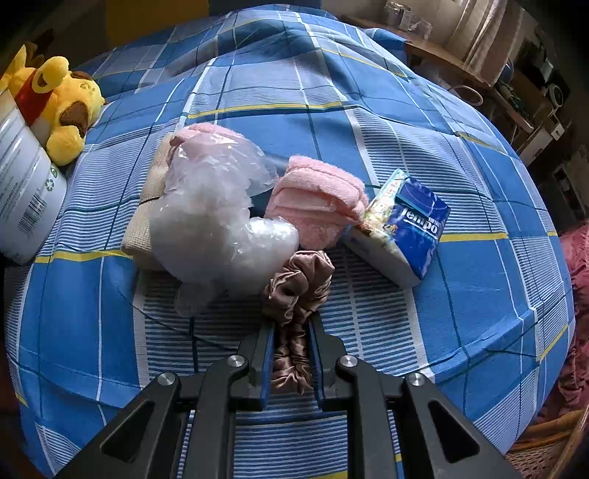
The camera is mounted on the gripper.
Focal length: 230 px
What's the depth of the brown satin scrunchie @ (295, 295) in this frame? I'd say 4.0in.
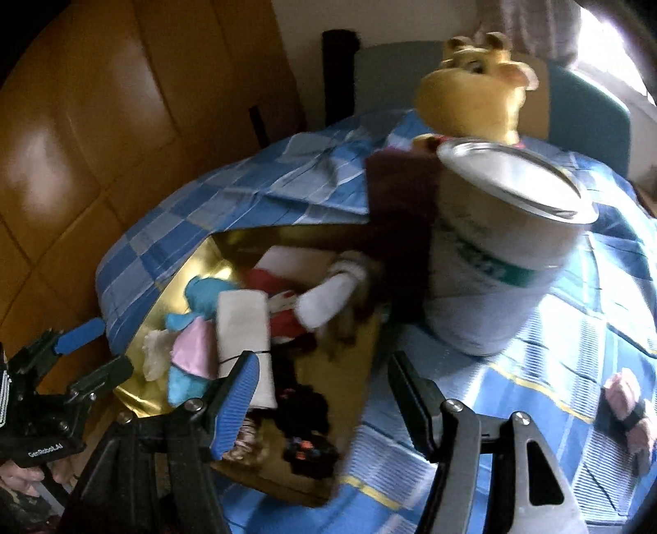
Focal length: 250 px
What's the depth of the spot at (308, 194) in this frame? I'd say 18.3in.
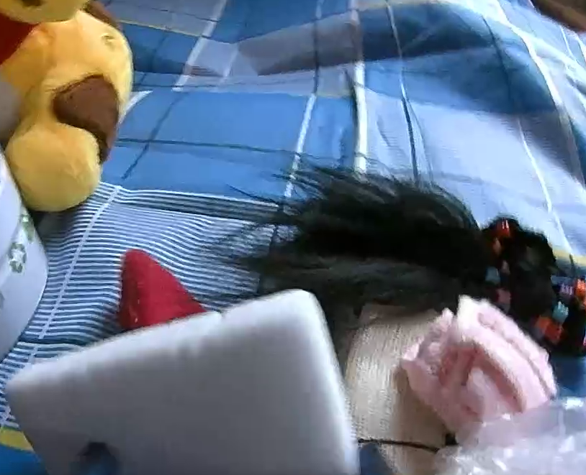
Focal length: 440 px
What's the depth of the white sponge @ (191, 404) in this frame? I'd say 3.6in.
